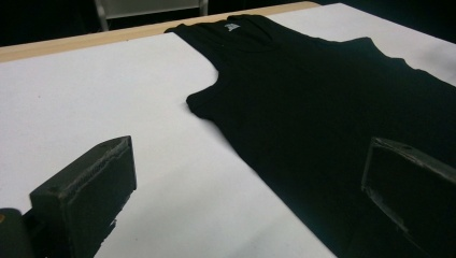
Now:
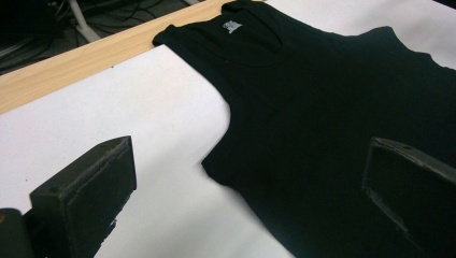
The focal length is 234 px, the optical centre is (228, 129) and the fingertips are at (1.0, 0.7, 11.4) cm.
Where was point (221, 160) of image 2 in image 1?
[203, 101]
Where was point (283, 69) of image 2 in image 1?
[270, 55]
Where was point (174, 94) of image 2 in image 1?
[174, 60]
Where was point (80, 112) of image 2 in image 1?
[93, 63]
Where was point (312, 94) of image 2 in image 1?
[293, 72]
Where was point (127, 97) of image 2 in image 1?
[135, 58]
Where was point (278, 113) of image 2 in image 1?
[260, 80]
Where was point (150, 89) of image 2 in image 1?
[154, 56]
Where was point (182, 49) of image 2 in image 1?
[187, 36]
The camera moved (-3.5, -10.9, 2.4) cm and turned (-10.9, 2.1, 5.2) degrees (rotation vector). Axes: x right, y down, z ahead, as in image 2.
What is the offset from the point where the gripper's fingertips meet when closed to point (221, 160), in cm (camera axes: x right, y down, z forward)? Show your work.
Same point in image 1: (203, 101)
Lens distortion: small
Without the rotation = (203, 101) rotated by (10.9, -2.1, -5.2) degrees = (188, 57)
Shift in y = 57 - 160 = -103 px
Pixels from centre = 57 - 129 = -72 px
Depth = (focal length * move down - pixels from centre * move ahead) / shift = (234 * (-10.9) - (-72) * 2.4) / (-103) = (-2550.6 - (-172.8)) / (-103) = -2377.8 / (-103) = 23.1 cm
Right of the camera = (x - centre x) * depth / focal length = (221 - 228) * 23.1 / 234 = -0.7 cm
Down from the camera = (y - centre y) * depth / focal length = (160 - 129) * 23.1 / 234 = 3.1 cm
Offset = (right, down, depth) - fingertips = (-0.7, 3.1, 23.1) - (1.0, 0.7, 11.4) = (-1.7, 2.4, 11.7) cm
Is that point where the fingertips would close? no
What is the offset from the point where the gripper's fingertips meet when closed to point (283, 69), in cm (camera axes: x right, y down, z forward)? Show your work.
Same point in image 1: (270, 55)
Lens distortion: small
Without the rotation = (270, 55) rotated by (10.9, -2.1, -5.2) degrees = (255, -1)
Shift in y = -1 - 69 = -70 px
Pixels from centre = -1 - 129 = -130 px
Depth = (focal length * move down - pixels from centre * move ahead) / shift = (234 * (-10.9) - (-130) * 2.4) / (-70) = (-2550.6 - (-312)) / (-70) = -2238.6 / (-70) = 32.0 cm
Right of the camera = (x - centre x) * depth / focal length = (283 - 228) * 32.0 / 234 = 7.5 cm
Down from the camera = (y - centre y) * depth / focal length = (69 - 129) * 32.0 / 234 = -8.2 cm
Offset = (right, down, depth) - fingertips = (7.5, -8.2, 32.0) - (1.0, 0.7, 11.4) = (6.5, -8.9, 20.6) cm
Is that point where the fingertips would close? no
